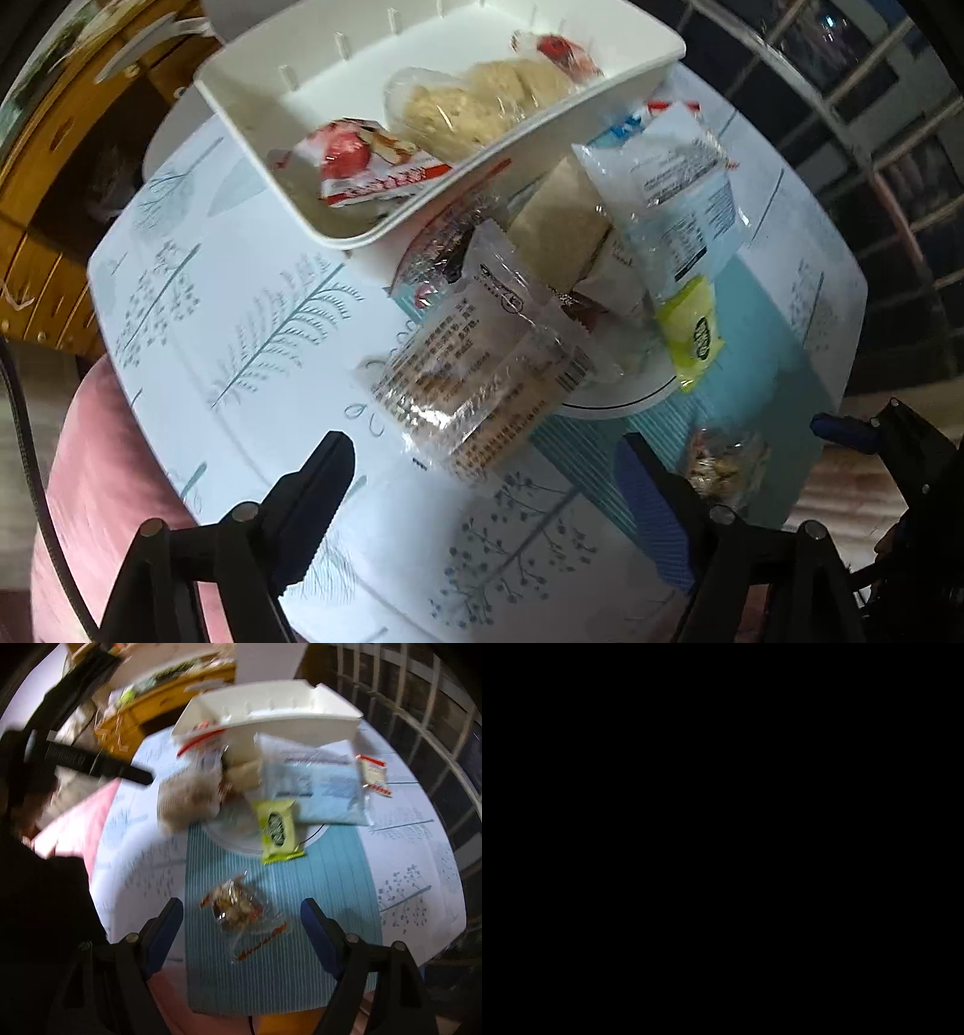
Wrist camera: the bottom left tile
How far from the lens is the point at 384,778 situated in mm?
231

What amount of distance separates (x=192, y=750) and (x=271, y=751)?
120 mm

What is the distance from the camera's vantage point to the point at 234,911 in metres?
0.195

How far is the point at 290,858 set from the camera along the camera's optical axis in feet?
0.708

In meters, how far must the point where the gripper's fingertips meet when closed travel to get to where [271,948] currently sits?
0.092

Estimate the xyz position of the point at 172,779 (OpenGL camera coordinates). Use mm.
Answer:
(-102, 106, -248)

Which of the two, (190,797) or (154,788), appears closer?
(190,797)

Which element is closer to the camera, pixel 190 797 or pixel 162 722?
pixel 190 797

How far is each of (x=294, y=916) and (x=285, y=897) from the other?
2.4 cm

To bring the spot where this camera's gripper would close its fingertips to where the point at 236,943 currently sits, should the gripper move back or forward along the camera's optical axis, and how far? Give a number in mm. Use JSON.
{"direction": "forward", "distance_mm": 60}

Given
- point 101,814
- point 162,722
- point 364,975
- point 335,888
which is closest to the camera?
point 364,975

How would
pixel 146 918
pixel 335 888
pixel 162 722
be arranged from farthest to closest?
pixel 162 722 > pixel 146 918 > pixel 335 888

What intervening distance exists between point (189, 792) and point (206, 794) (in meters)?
0.024

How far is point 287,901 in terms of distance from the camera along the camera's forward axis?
0.648 feet

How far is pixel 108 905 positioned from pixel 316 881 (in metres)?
0.319

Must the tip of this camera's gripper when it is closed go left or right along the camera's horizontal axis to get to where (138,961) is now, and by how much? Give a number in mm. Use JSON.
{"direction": "left", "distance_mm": 47}

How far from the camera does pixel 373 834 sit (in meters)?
0.206

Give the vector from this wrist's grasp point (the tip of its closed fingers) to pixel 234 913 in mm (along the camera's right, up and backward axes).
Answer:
(-9, -33, -66)

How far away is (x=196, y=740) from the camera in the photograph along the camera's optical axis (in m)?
0.229

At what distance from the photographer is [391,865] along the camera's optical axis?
183 millimetres

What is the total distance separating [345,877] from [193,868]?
19.1 centimetres

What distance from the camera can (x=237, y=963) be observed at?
17.9 centimetres

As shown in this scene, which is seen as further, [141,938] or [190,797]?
[190,797]

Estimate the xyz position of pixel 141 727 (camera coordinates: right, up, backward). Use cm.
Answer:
(-67.5, 83.0, -90.7)

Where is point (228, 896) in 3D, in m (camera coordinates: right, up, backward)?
(-0.015, -0.052, -0.199)

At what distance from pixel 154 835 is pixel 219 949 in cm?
20.3

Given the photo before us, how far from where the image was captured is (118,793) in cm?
36.6
